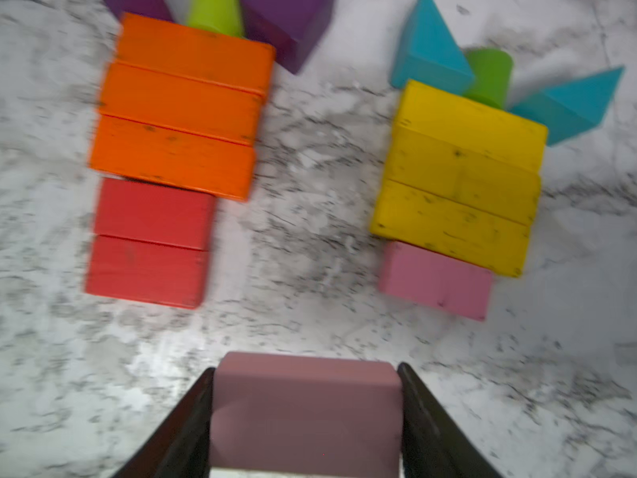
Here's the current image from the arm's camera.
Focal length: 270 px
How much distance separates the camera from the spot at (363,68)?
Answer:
17.6 centimetres.
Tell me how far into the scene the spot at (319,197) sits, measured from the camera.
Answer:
16.8 centimetres.
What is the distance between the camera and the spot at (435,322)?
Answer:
17.1 centimetres.
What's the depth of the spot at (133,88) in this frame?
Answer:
14.7 centimetres.
